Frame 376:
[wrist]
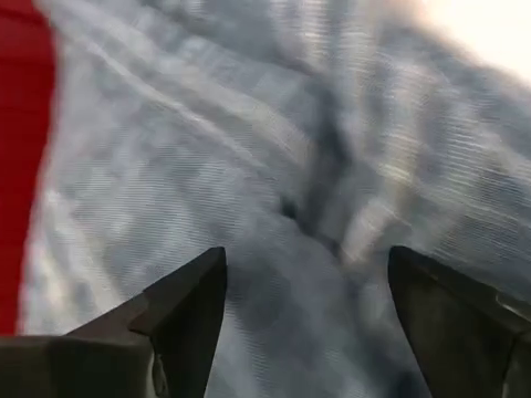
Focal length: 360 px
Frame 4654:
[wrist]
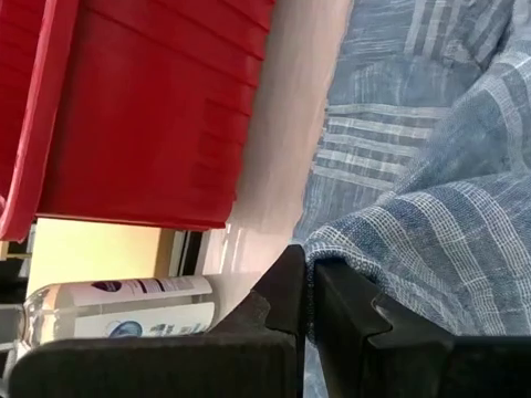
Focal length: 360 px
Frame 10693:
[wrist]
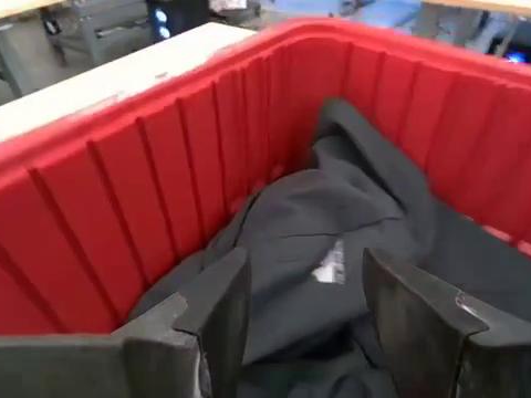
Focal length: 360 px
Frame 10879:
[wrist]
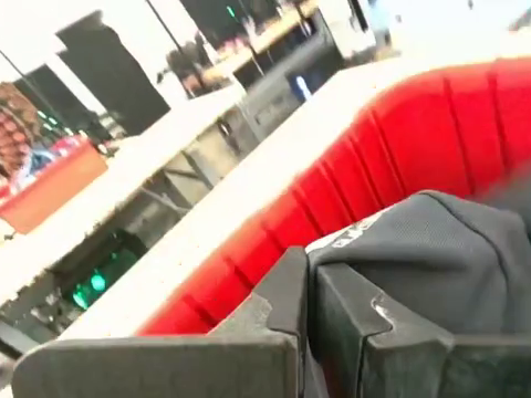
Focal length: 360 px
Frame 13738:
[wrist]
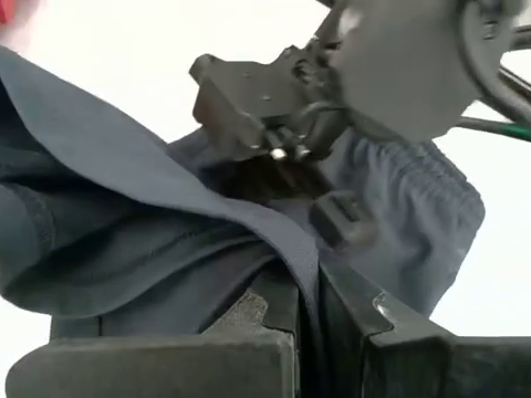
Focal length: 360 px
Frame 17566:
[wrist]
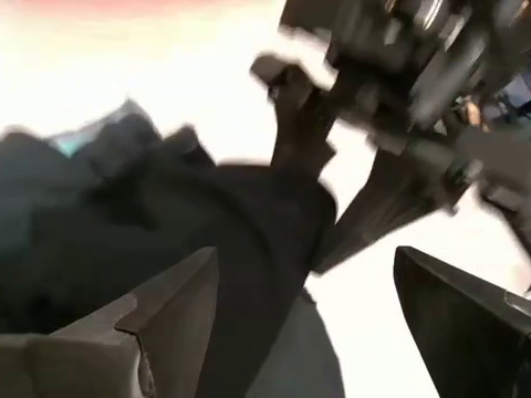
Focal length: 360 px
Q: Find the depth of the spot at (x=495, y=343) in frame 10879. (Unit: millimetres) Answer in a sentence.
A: The estimated depth of the spot at (x=495, y=343) in frame 10879 from the camera is 34 mm.
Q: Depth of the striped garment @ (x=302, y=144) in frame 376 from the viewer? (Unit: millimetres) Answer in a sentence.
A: The depth of the striped garment @ (x=302, y=144) in frame 376 is 110 mm.
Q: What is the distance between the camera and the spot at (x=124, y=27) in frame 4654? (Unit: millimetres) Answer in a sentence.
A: The spot at (x=124, y=27) in frame 4654 has a depth from the camera of 292 mm.
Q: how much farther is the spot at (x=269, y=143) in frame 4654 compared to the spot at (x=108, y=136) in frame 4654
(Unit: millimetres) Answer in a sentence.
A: Along the depth axis, the spot at (x=269, y=143) in frame 4654 lies beyond the spot at (x=108, y=136) in frame 4654 by 100 mm.
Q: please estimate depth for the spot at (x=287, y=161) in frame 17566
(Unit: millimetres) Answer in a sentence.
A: The camera sees the spot at (x=287, y=161) in frame 17566 at a depth of 226 mm.
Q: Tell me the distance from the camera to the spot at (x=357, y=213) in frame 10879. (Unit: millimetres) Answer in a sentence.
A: The image puts the spot at (x=357, y=213) in frame 10879 at a depth of 284 mm.
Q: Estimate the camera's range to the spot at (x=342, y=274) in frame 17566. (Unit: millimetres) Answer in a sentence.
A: The spot at (x=342, y=274) in frame 17566 has a depth from the camera of 392 mm.
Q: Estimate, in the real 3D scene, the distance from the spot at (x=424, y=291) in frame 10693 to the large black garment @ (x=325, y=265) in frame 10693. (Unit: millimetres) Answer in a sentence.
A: A string stretched from the spot at (x=424, y=291) in frame 10693 to the large black garment @ (x=325, y=265) in frame 10693 would measure 178 mm.
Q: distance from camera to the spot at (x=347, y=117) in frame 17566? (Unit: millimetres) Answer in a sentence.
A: The depth of the spot at (x=347, y=117) in frame 17566 is 203 mm.
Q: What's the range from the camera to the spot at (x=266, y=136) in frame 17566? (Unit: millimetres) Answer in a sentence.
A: The estimated depth of the spot at (x=266, y=136) in frame 17566 from the camera is 416 mm.
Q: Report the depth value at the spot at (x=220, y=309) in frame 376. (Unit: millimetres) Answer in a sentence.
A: The depth at the spot at (x=220, y=309) in frame 376 is 98 mm.
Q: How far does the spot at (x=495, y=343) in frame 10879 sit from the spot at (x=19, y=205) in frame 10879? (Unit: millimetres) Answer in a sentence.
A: The spot at (x=19, y=205) in frame 10879 and the spot at (x=495, y=343) in frame 10879 are 1660 mm apart.
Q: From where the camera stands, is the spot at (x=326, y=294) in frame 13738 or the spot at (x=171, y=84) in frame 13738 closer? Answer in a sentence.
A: Between the spot at (x=326, y=294) in frame 13738 and the spot at (x=171, y=84) in frame 13738, the one closer to the camera is the spot at (x=326, y=294) in frame 13738.
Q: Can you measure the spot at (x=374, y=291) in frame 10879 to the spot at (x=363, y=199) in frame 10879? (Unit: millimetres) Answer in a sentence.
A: A straight line from the spot at (x=374, y=291) in frame 10879 to the spot at (x=363, y=199) in frame 10879 would be 220 mm long.
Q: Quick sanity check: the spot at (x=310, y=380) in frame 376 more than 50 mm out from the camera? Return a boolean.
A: True
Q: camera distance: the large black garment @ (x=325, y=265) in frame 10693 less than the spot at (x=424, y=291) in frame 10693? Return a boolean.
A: False
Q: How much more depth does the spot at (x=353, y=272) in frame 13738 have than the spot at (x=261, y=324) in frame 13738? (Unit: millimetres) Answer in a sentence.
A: Compared with the spot at (x=261, y=324) in frame 13738, the spot at (x=353, y=272) in frame 13738 is farther from the lens by 23 mm.
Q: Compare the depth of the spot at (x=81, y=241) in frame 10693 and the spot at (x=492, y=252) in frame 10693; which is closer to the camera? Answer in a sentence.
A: Between the spot at (x=492, y=252) in frame 10693 and the spot at (x=81, y=241) in frame 10693, the nearer to the camera turns out to be the spot at (x=81, y=241) in frame 10693.
